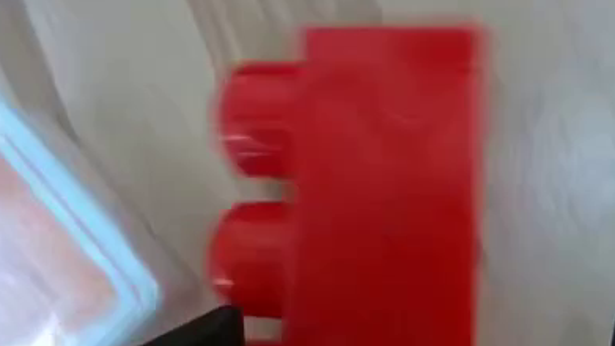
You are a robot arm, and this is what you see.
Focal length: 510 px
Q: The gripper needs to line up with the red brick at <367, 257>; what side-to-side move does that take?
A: Left by 1.4 centimetres.
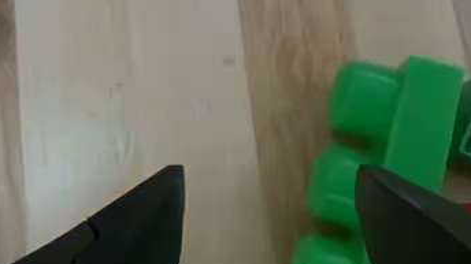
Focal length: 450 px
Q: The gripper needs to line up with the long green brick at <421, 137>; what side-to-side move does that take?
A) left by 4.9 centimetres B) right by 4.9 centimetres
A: B)
